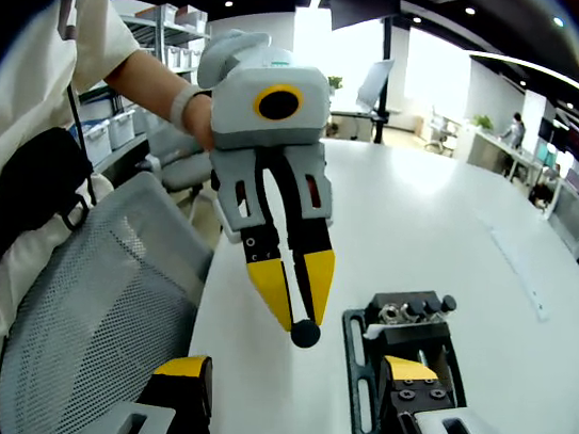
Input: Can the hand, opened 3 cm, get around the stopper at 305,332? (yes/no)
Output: Yes.
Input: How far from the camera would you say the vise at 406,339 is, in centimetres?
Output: 18.5 cm from the camera.
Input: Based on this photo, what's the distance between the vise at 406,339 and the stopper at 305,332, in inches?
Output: My estimate is 4.8 in.
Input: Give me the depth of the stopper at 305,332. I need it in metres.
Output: Depth: 0.132 m.
